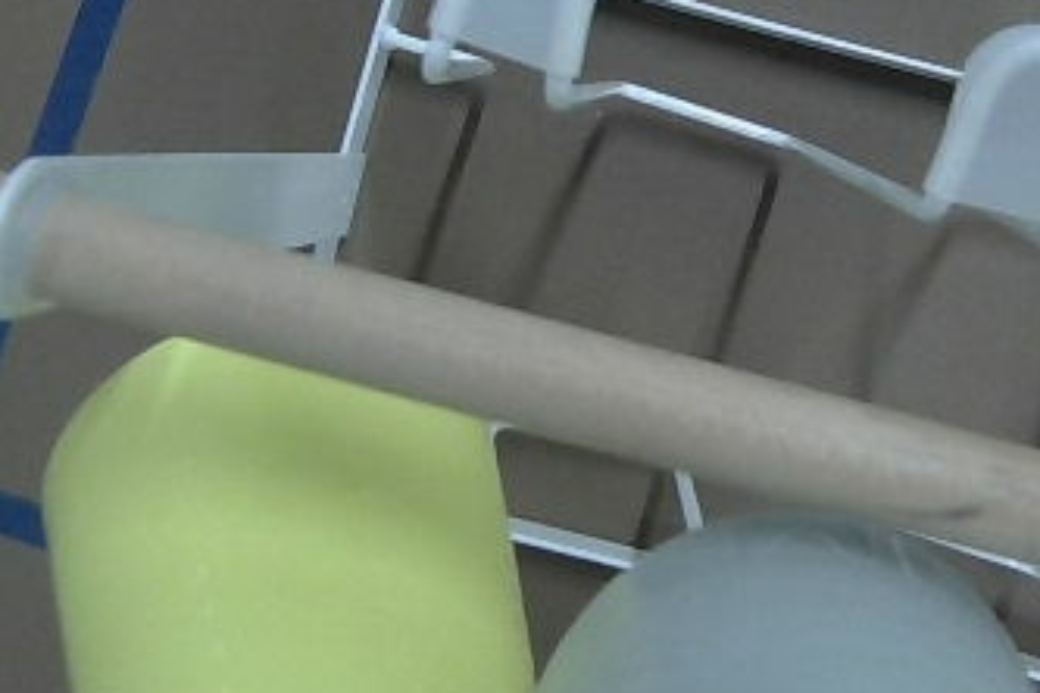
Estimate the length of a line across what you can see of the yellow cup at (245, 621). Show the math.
Actual span ≈ 6.3 cm
Opposite edges: (64, 621), (523, 621)
Apparent span = 523 - 64 = 459 px
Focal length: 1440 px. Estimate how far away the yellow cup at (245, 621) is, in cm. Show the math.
Depth = focal length * actual span / apparent span = 1440 * 6.3 / 459 = 19.8 cm
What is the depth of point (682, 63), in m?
0.342
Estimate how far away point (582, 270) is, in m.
0.342
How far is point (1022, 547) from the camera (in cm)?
17.0
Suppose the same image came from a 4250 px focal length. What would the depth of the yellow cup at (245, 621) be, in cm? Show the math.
Depth = focal length * actual span / apparent span = 4250 * 6.3 / 459 = 58.3 cm
